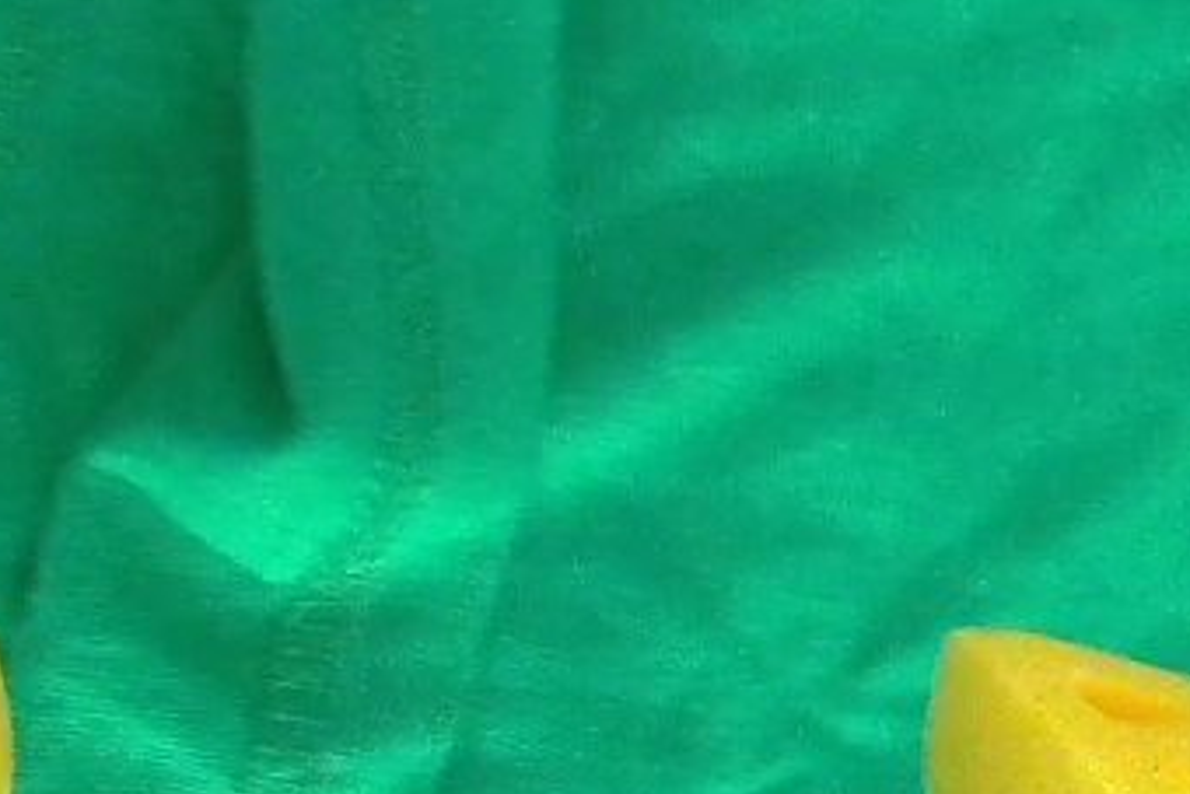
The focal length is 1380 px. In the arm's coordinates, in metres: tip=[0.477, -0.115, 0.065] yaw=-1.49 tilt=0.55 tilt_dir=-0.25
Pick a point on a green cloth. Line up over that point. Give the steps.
Green cloth: pixel (400, 159)
Going straight down, the gripper lands at: (385, 588)
Error right in the picture ≈ 0.000 m
Error up in the picture ≈ 0.041 m
Picture right, in the arm's axes = (cos(yaw), sin(yaw)) = (cos(-1.49), sin(-1.49)) = (0.081, -0.997)
Picture up, in the arm's axes = (-sin(yaw), cos(yaw)) = (0.997, 0.081)
Move = error right · picture right + error up · picture up = 0.000 · (0.081, -0.997) + 0.041 · (0.997, 0.081) = (0.041, 0.003) m
Goal = tip + move = (0.477, -0.115) + (0.041, 0.003) = (0.518, -0.112) m
Length of the move = √(0.041² + 0.003²) = 0.041 m
Lined up already (within 0.02 m)? 0.041 ≥ 0.02, so no
